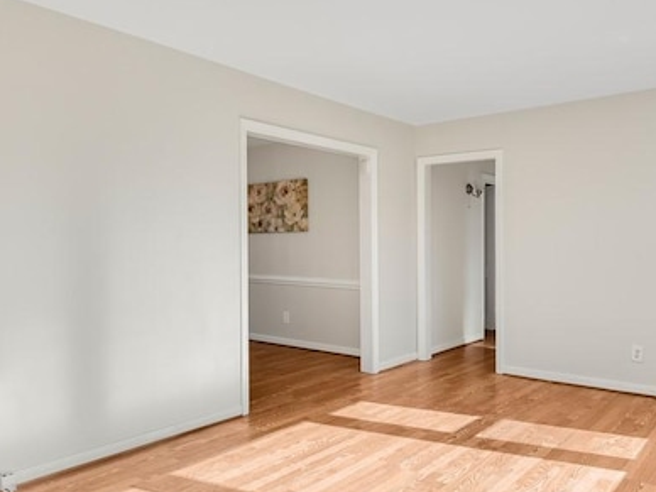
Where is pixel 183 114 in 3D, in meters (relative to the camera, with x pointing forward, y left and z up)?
(3.54, 0.90, 0.82)

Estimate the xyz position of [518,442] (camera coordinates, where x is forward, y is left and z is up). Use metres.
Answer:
(3.36, -1.13, -1.17)

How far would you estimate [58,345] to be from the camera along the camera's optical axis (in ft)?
9.61

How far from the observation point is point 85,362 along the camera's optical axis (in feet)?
10.00

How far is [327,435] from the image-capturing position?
3.51 m

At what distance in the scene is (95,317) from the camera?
309 centimetres

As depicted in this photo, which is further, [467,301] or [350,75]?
[467,301]

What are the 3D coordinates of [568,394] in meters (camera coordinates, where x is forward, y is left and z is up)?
(4.41, -1.89, -1.16)

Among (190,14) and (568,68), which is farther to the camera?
(568,68)

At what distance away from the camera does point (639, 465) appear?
298 cm

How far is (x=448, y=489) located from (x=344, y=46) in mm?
2531

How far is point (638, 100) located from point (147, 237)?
3.79 m

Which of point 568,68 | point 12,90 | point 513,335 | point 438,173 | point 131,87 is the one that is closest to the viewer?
point 12,90

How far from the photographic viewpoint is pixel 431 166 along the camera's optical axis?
5.85 m

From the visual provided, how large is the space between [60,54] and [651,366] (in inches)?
179

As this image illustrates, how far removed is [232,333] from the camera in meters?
3.87

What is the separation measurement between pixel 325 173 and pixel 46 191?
3519mm

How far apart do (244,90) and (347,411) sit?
236cm

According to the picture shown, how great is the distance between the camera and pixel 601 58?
363 centimetres

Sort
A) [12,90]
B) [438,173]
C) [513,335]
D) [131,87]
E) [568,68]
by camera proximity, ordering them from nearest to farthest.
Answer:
[12,90] → [131,87] → [568,68] → [513,335] → [438,173]

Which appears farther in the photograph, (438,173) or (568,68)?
(438,173)

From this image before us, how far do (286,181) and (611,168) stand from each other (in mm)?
3354

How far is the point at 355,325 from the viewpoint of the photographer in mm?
5897
